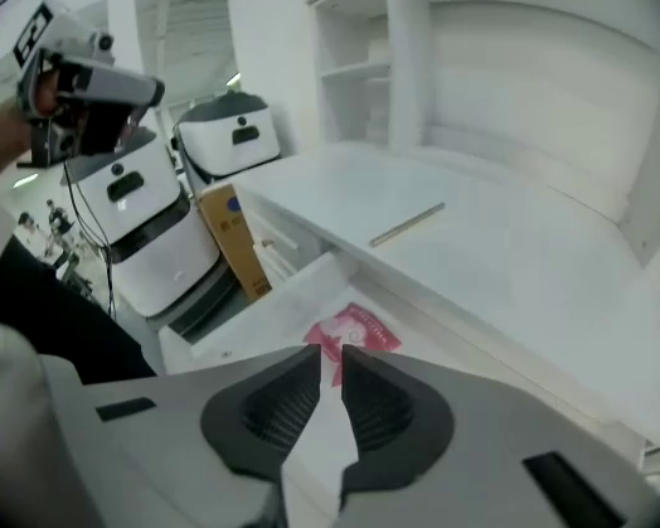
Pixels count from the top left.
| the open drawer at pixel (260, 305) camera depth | 23.3 centimeters. |
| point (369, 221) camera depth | 24.9 centimeters. |
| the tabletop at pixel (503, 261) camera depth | 17.5 centimeters. |
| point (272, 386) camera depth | 6.7 centimeters. |
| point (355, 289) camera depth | 33.6 centimeters. |
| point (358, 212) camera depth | 26.7 centimeters. |
